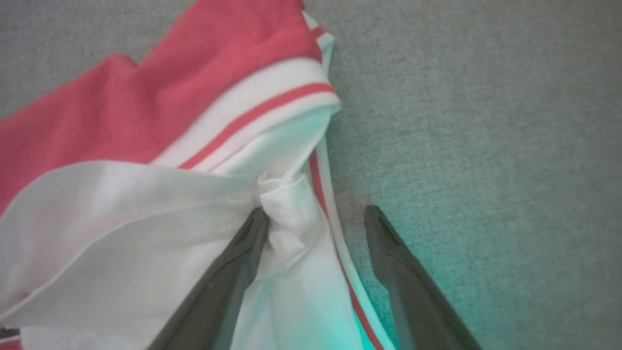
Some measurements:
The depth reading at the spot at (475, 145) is 9.6 centimetres.
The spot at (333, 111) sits 8.3 centimetres from the camera.
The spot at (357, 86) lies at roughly 9.9 centimetres from the camera.
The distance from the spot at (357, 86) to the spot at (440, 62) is 3.5 centimetres.
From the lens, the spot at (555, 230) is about 9.5 centimetres away.
